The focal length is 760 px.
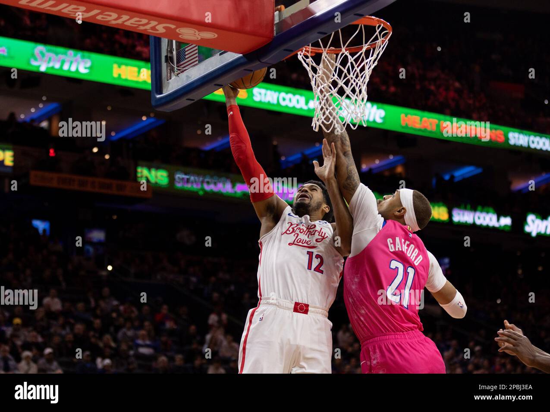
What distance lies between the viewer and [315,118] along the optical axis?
15.3 feet

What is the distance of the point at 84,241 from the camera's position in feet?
56.3

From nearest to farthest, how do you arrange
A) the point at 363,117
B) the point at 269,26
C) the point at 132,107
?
the point at 269,26 → the point at 363,117 → the point at 132,107

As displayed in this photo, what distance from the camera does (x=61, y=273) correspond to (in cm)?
1419

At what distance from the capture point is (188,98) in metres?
4.54

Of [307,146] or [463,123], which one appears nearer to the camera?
[463,123]

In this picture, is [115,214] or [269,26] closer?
[269,26]

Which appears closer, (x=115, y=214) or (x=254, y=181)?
(x=254, y=181)

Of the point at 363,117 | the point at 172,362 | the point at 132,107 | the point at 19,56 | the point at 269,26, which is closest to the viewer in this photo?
the point at 269,26

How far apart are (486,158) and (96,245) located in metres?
12.2

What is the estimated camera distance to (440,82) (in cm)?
2087

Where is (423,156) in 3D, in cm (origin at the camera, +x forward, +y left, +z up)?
(2237, -436, 146)

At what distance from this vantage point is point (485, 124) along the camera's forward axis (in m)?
19.9

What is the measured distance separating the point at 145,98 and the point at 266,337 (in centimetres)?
1436

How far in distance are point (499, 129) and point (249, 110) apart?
21.9ft

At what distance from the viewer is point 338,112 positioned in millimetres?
4653

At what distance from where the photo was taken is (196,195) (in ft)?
59.8

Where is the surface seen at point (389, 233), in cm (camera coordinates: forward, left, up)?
(454, -68, -17)

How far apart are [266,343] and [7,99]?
55.8ft

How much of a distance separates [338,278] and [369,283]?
1.55 feet

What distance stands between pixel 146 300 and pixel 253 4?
11081mm

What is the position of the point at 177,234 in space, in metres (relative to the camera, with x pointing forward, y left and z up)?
(18.51, 2.37, -0.70)

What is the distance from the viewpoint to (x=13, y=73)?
16.5m
